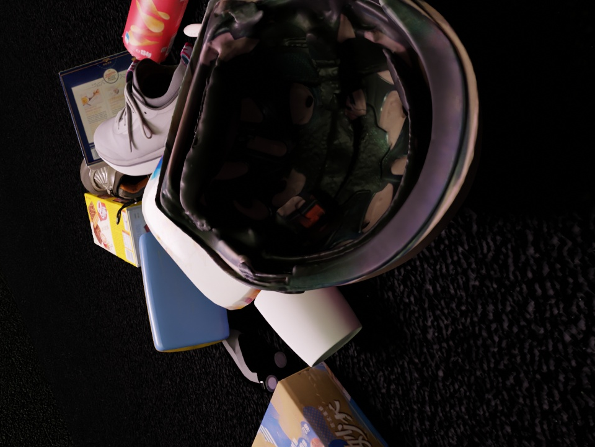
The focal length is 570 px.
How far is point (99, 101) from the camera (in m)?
0.800
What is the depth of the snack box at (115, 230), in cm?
107.4
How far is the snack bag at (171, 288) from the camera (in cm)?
81.0
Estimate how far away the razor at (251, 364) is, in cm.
77.8
